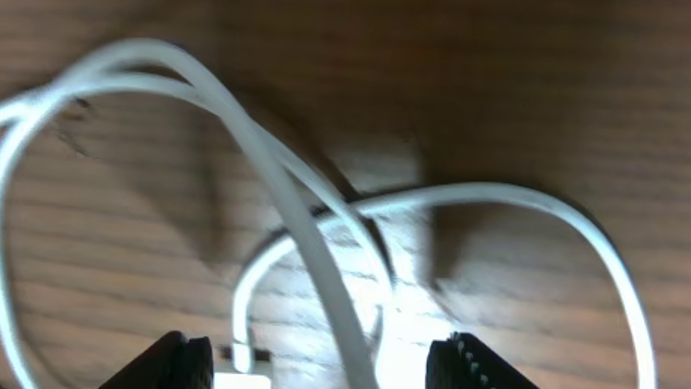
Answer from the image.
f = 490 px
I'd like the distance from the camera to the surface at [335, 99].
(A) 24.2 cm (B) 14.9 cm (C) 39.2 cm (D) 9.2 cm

(D) 9.2 cm

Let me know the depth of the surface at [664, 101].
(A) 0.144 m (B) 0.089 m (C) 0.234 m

(B) 0.089 m

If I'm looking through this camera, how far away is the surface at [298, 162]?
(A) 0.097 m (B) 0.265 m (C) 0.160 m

(A) 0.097 m

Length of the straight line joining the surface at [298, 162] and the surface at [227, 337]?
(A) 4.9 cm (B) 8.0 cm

(A) 4.9 cm

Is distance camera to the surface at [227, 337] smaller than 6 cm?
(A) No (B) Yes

(A) No

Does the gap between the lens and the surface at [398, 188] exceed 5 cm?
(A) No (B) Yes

(B) Yes

